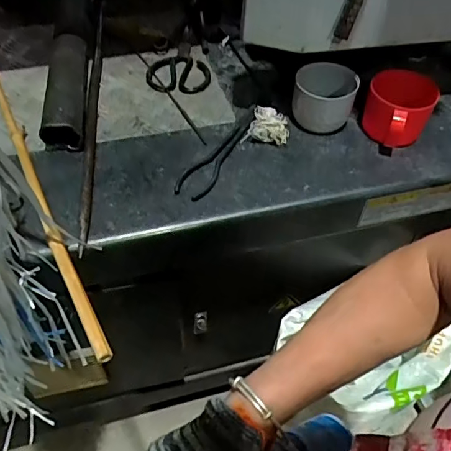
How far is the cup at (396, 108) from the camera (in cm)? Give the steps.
Opposite edges: (400, 69), (400, 147)
Physical size ≈ 13.0 cm
Apparent size = 147 − 69 = 78 px
Focal length ≈ 470 px
Depth = focal length × physical size ÷ apparent size = 470 × 13.0 ÷ 78 = 78.3 cm
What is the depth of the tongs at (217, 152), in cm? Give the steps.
Opposite edges: (253, 114), (174, 194)
Physical size ≈ 18.6 cm
Apparent size = √((253 − 174)² + (194 − 114)²) = 112 px
Depth = focal length × physical size ÷ apparent size = 470 × 18.6 ÷ 112 = 78.1 cm
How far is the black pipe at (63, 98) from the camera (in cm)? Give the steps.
Opposite edges: (68, 34), (60, 147)
Physical size ≈ 20.0 cm
Apparent size = √((68 − 60)² + (147 − 34)²) = 113 px
Depth = focal length × physical size ÷ apparent size = 470 × 20.0 ÷ 113 = 83.2 cm
